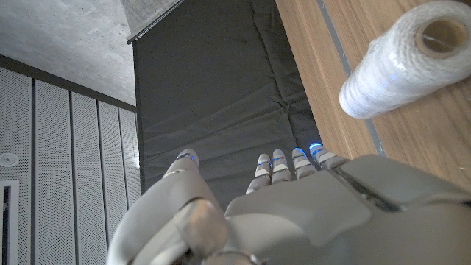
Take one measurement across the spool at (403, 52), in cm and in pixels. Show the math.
True size ≈ 4.8 cm
Edges: (392, 27), (423, 96)
Apparent size = sqrt((423 - 392)^2 + (96 - 27)^2) = 76 px
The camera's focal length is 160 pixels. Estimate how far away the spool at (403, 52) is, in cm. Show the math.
Distance from the camera = focal length * true size / apparent size = 160 * 4.8 / 76 = 10.1 cm
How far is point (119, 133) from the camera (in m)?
1.571
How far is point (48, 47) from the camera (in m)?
1.009
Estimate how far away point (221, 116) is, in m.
0.726
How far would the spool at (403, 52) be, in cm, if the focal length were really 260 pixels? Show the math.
Distance from the camera = focal length * true size / apparent size = 260 * 4.8 / 76 = 16.4 cm
